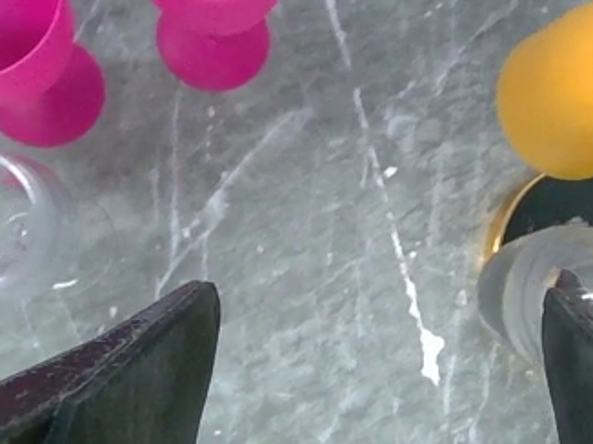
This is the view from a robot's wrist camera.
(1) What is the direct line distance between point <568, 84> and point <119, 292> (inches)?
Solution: I get 12.1 inches.
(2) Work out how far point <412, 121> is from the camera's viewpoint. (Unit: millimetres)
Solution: 503 millimetres.
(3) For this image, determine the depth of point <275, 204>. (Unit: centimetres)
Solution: Close to 48.7 centimetres.
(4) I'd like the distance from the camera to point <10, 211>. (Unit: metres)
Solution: Close to 0.334 metres.
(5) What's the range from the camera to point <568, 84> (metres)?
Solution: Looks like 0.296 metres.
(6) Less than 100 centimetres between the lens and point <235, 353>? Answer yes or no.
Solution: yes
